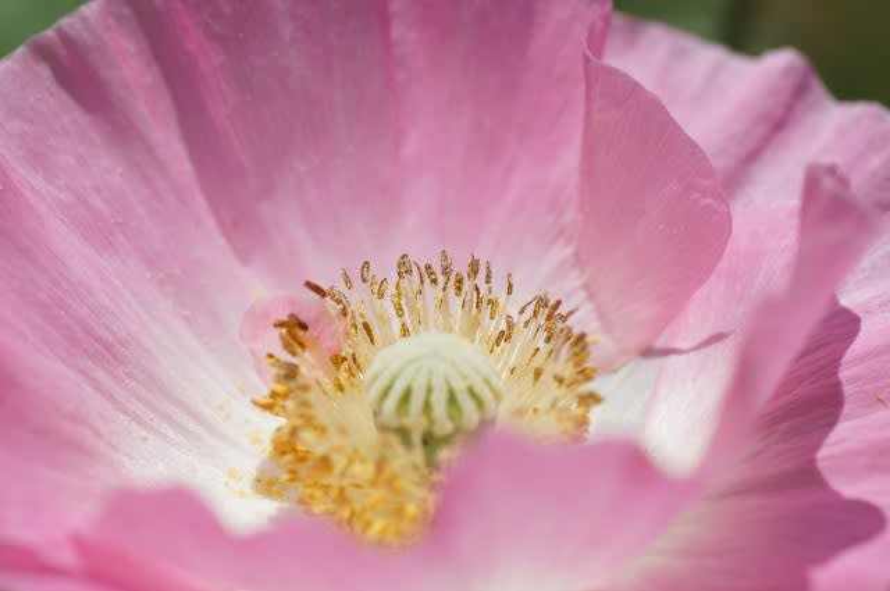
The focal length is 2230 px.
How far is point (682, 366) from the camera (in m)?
0.188
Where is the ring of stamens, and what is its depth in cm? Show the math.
Position in the image: (416, 388)
Edges: (257, 477), (572, 313)
Size in the image = sqrt((572 - 257)^2 + (477 - 313)^2) = 355 px
Real size ≈ 3.0 cm
Depth = focal length * real size / size in the image = 2230 * 3.0 / 355 = 18.8 cm
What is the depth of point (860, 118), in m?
0.200
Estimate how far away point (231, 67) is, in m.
0.201
